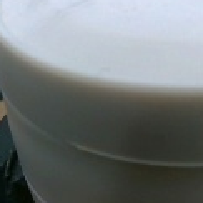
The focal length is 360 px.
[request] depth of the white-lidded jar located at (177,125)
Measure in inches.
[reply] 1.9 in
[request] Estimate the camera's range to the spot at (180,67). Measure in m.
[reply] 0.049 m
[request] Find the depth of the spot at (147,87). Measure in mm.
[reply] 47 mm
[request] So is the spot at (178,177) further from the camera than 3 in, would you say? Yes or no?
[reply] no
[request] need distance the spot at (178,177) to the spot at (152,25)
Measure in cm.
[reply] 2.4 cm
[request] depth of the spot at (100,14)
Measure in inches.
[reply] 2.4 in
